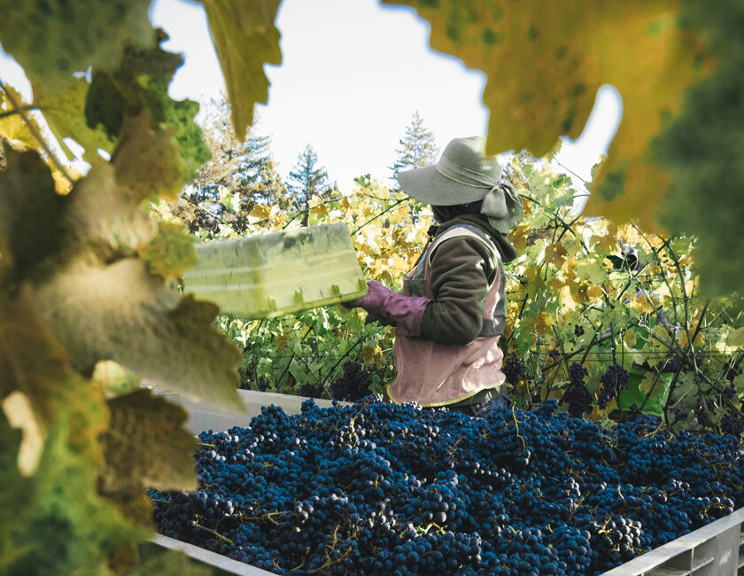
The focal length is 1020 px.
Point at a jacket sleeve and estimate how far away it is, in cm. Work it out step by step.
Location: (458, 291)
Opposite edges: (446, 343), (469, 237)
Size in the image = sqrt((469 - 446)**2 + (343 - 237)**2) = 108 px
True size ~ 34.1 cm
Depth = focal length * true size / size in the image = 1020 * 34.1 / 108 = 322.1 cm
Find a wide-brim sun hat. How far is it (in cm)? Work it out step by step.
Location: (466, 182)
Opposite edges: (400, 172), (521, 202)
Size in the image = sqrt((521 - 400)**2 + (202 - 172)**2) = 125 px
True size ~ 41.4 cm
Depth = focal length * true size / size in the image = 1020 * 41.4 / 125 = 337.8 cm
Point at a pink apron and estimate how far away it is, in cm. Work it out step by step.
Location: (445, 361)
Opposite edges: (433, 405), (476, 235)
Size in the image = sqrt((476 - 433)**2 + (405 - 235)**2) = 175 px
True size ~ 57.6 cm
Depth = focal length * true size / size in the image = 1020 * 57.6 / 175 = 335.7 cm
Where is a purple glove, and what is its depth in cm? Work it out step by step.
Location: (393, 307)
Opposite edges: (345, 302), (422, 319)
Size in the image = sqrt((422 - 345)**2 + (319 - 302)**2) = 79 px
True size ~ 25.2 cm
Depth = focal length * true size / size in the image = 1020 * 25.2 / 79 = 325.4 cm
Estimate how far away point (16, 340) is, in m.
1.372
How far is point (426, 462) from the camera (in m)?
2.548
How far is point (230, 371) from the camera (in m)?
1.418
